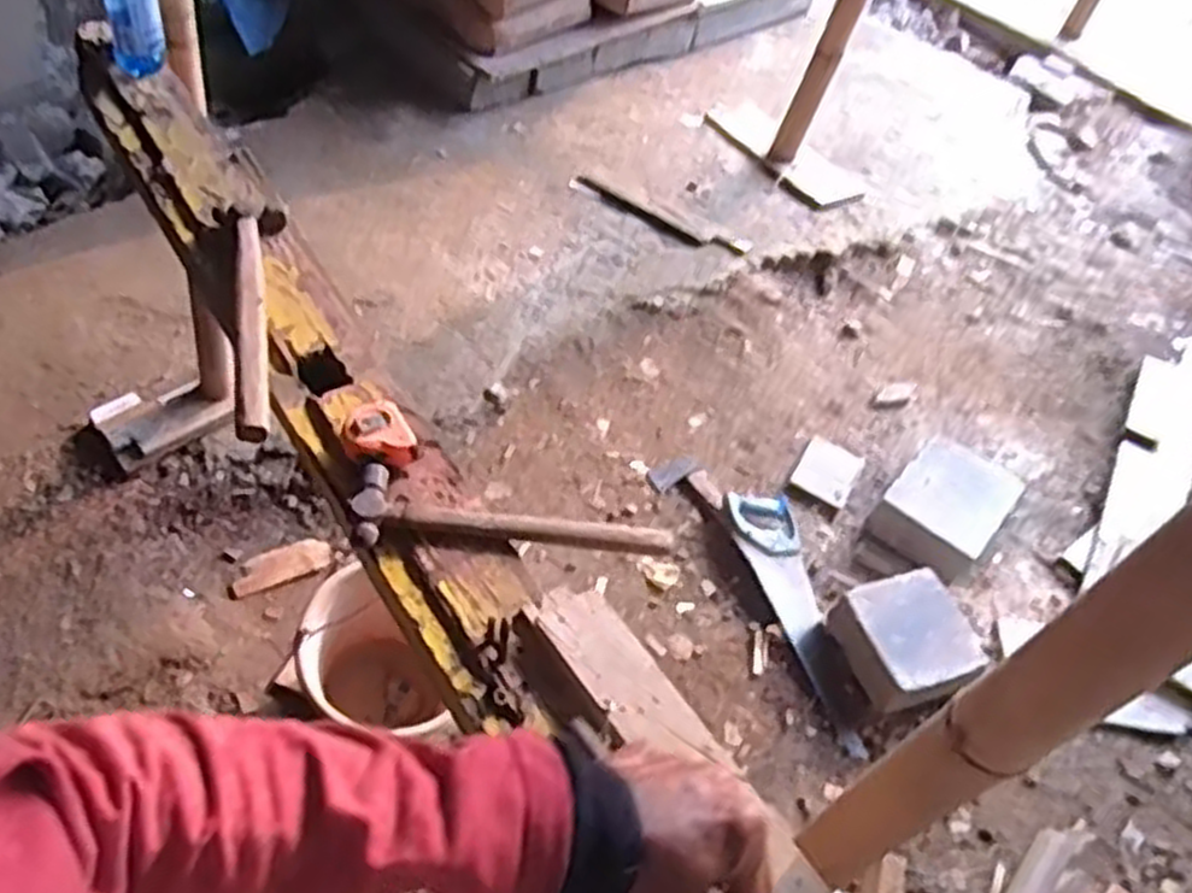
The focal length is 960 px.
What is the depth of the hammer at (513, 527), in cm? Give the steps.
Edges: (361, 480), (672, 553)
Physical size across the line of sight ~ 27.9 cm
Size in pixels = sqrt((672 - 361)**2 + (553 - 480)**2) = 319 px
Distance from the camera = focal length * physical size / size in pixels = 960 * 27.9 / 319 = 84.0 cm
